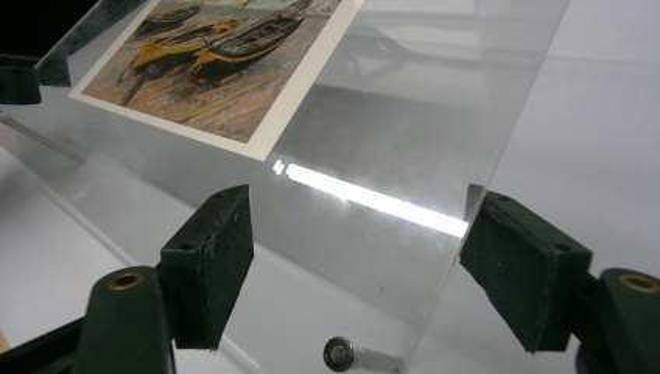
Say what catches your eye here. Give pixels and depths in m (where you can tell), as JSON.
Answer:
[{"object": "small metal pin", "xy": [340, 354]}, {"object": "sheet", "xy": [421, 117], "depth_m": 0.209}]

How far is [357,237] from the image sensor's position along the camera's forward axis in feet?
0.564

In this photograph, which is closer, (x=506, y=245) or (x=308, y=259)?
(x=506, y=245)

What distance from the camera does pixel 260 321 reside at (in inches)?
6.29

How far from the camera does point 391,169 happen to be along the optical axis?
19.1cm

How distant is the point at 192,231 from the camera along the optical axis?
0.242 feet

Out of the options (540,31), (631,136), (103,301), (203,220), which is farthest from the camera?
(540,31)

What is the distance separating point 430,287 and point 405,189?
5.4 cm

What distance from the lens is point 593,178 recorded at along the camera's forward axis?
0.509 feet

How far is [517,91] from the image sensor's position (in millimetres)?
201

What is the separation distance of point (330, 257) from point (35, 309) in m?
0.191

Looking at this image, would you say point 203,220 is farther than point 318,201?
No

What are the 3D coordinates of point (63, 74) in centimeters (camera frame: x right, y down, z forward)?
(-21.3, -9.0, 26.9)

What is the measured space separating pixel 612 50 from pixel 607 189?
4.04 inches

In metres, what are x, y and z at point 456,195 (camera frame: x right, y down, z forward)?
(0.064, 0.004, 0.170)

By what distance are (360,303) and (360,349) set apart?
2.0 centimetres

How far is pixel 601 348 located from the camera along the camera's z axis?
5.9 centimetres

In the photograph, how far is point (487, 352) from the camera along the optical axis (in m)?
0.127
